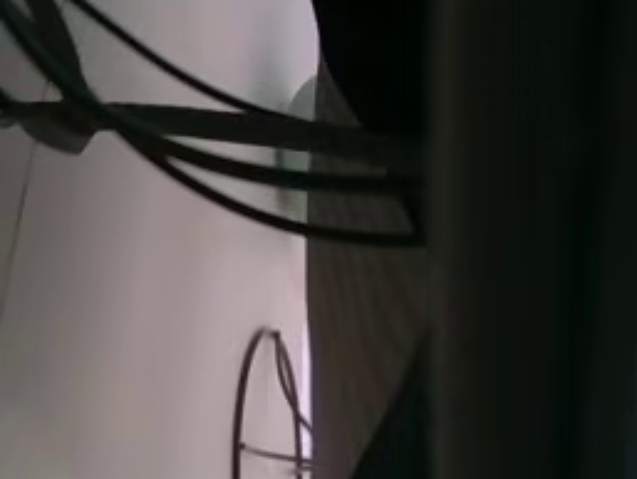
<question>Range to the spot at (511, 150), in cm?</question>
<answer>It's 6.2 centimetres away.</answer>
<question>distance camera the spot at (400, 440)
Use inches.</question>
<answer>About 2.9 inches.</answer>
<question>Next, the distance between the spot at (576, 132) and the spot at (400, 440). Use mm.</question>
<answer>Around 29 millimetres.</answer>
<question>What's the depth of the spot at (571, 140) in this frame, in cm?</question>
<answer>That's 6.0 centimetres.</answer>
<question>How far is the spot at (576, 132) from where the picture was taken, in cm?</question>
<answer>Approximately 5.9 centimetres.</answer>
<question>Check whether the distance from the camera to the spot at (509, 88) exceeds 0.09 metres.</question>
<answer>no</answer>
